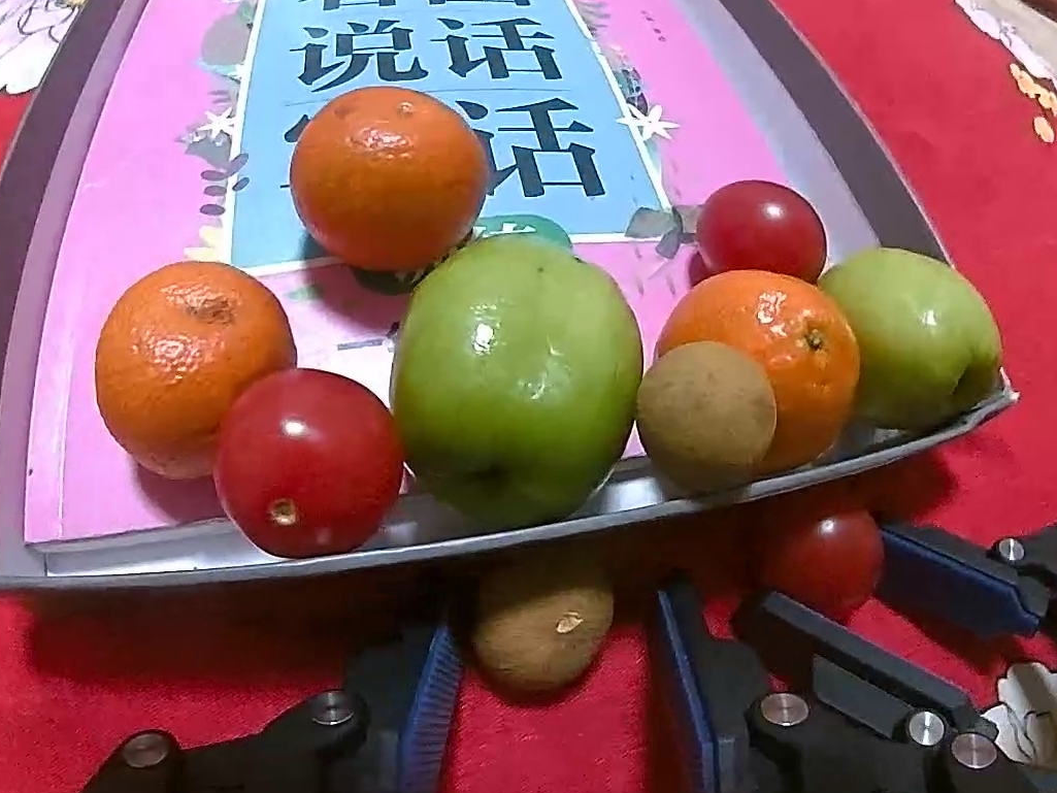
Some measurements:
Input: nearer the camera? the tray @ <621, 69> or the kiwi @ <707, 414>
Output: the kiwi
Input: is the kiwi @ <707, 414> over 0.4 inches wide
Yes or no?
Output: yes
